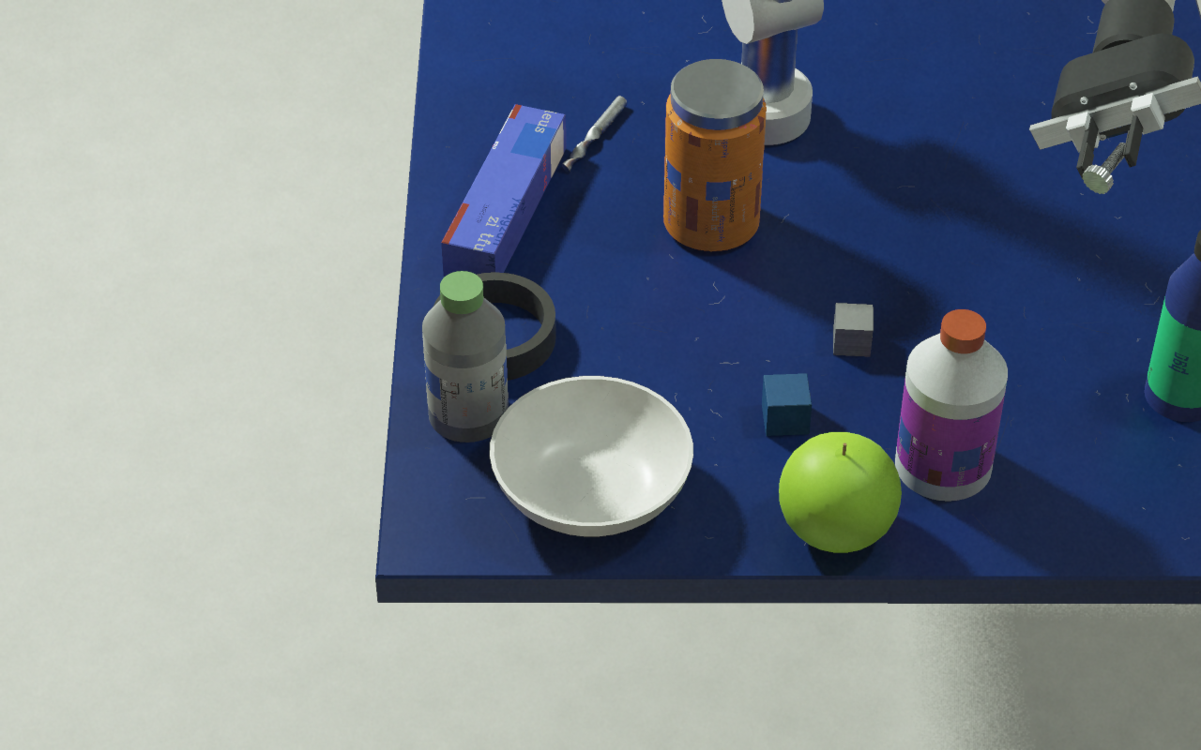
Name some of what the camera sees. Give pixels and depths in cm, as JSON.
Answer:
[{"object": "jar", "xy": [714, 155], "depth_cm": 187.6}, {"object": "bottle", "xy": [464, 361], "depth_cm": 175.4}]

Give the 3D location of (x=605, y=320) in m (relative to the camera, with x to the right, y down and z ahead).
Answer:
(0.004, -0.042, 1.902)

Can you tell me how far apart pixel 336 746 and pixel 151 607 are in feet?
0.977

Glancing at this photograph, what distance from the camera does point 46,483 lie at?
3001 millimetres

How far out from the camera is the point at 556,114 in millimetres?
2013

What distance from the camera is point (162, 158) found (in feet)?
11.200

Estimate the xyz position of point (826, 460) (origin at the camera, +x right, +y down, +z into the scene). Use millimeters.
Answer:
(153, 58, 1699)

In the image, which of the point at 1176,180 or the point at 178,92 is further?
the point at 178,92

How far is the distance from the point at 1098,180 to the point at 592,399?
422 mm

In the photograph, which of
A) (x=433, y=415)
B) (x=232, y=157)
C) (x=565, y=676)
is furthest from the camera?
(x=232, y=157)

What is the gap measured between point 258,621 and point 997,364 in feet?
4.424

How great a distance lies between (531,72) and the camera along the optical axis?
2.109 m

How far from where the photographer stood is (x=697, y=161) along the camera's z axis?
188.4cm

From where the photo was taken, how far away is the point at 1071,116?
5.327ft

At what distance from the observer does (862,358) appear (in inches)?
73.76

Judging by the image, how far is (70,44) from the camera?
11.769 ft

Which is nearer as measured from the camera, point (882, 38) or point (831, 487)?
point (831, 487)

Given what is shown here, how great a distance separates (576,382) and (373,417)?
51.35 inches
